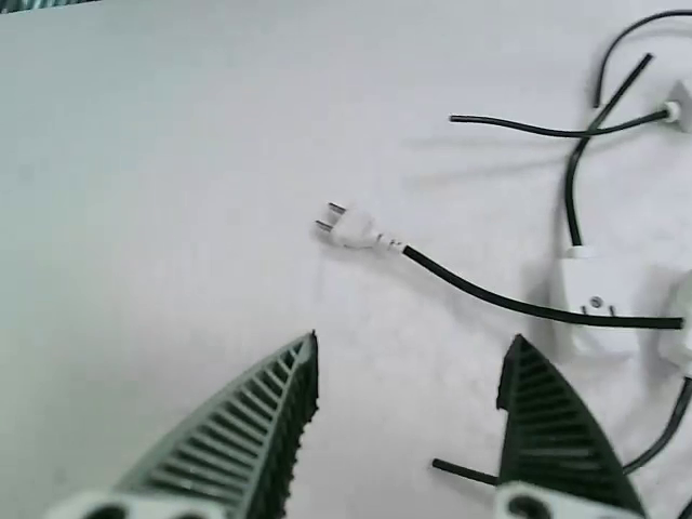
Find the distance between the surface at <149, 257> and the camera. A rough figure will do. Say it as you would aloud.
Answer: twenty-four centimetres
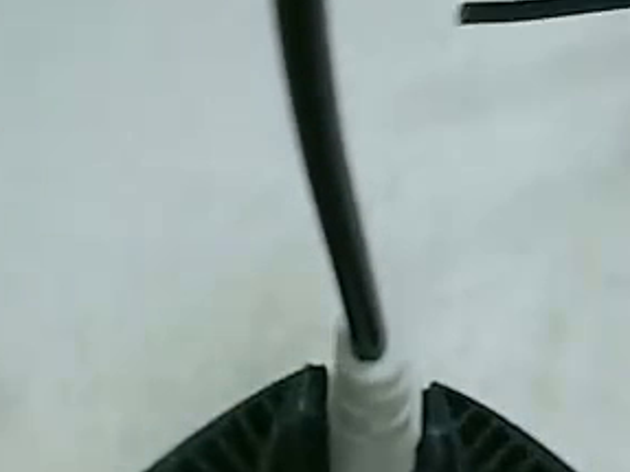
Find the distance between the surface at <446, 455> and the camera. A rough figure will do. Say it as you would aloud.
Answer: twelve centimetres
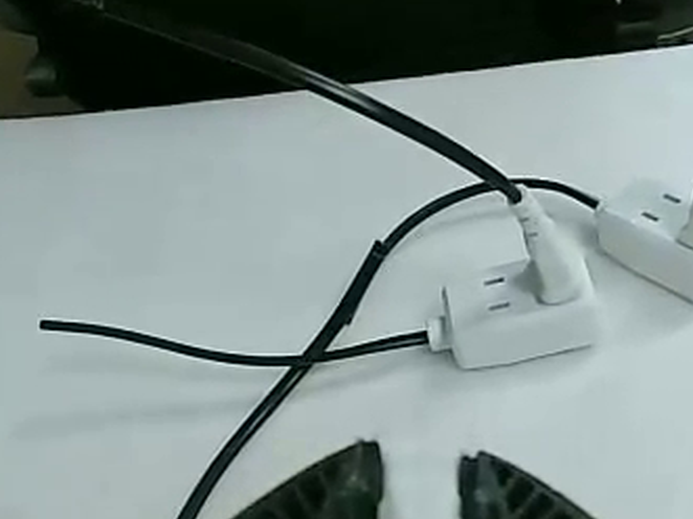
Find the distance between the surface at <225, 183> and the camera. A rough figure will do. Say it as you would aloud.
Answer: forty-three centimetres
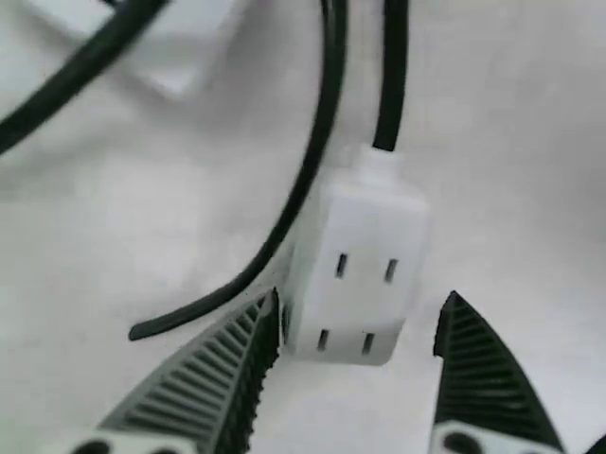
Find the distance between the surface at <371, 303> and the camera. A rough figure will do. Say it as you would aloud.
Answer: twelve centimetres
